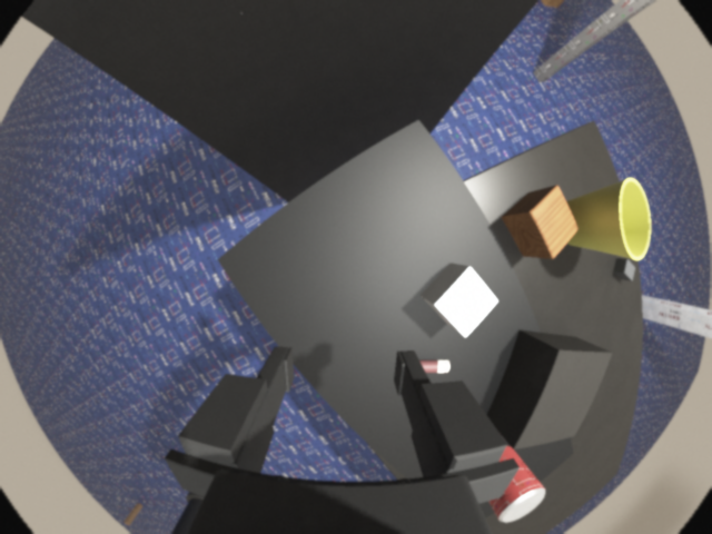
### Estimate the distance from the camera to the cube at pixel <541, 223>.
Around 8.2 in.

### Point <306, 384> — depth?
Around 37.0 in.

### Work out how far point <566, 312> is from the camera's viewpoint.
Around 10.9 in.

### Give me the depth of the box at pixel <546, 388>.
Around 7.9 in.

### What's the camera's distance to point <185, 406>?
Around 36.7 in.

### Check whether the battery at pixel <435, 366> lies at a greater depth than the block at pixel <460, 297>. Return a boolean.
True

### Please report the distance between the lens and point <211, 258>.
Around 34.9 in.

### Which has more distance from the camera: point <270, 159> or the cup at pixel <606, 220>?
Point <270, 159>.

